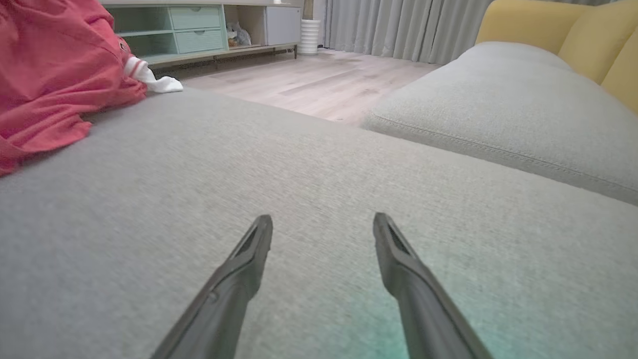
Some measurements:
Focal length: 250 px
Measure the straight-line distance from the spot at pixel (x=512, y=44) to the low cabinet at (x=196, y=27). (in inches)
The distance is about 89.3 in.
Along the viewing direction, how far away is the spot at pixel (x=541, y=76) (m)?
I'd say 0.750 m.
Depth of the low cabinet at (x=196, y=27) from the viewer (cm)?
About 191.1 cm.
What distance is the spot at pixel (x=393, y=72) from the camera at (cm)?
Approximately 256.4 cm.
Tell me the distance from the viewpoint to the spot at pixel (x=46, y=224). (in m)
Estimated at 0.144 m.
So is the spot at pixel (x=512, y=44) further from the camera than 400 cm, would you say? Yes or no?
No.
